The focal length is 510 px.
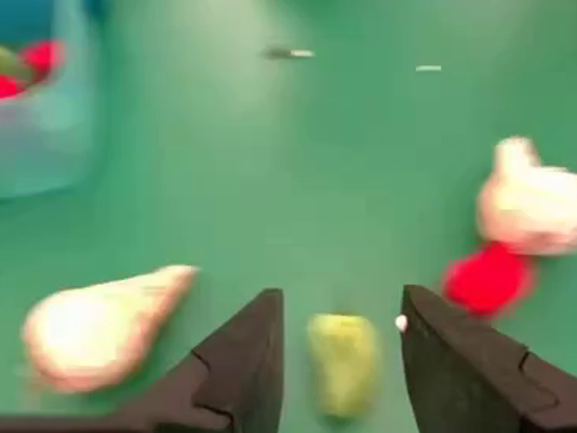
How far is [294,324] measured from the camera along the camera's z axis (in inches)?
8.71

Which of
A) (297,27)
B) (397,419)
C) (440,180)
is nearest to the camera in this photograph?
(397,419)

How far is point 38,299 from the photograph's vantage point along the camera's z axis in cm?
23.3

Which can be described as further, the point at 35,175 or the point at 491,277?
the point at 35,175

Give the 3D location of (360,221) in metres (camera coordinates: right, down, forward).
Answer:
(0.036, 0.003, 0.253)

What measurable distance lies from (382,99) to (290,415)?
0.190 m

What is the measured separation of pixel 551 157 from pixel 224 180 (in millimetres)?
177

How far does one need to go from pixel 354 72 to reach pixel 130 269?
0.182 m

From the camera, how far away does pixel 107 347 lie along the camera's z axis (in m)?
0.180

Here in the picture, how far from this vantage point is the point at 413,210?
25.5 centimetres

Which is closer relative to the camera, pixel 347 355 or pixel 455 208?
pixel 347 355

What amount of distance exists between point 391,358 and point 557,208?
9.3 centimetres

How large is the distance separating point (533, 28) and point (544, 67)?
40mm

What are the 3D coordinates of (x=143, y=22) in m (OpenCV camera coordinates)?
(-0.102, -0.136, 0.356)

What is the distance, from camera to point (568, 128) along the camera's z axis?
0.930 feet

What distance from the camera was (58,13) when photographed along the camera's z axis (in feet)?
0.988

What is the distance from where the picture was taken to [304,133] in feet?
0.952

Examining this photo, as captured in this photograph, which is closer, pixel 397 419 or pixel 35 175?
pixel 397 419

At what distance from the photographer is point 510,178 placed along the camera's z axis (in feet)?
0.732

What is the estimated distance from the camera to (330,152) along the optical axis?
0.281m

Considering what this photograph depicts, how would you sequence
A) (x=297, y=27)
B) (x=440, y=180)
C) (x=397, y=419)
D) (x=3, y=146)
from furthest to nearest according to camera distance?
(x=297, y=27) → (x=440, y=180) → (x=3, y=146) → (x=397, y=419)

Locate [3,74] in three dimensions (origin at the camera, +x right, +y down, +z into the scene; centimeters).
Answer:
(-15.9, -7.9, 28.3)

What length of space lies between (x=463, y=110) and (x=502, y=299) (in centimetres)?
13.2
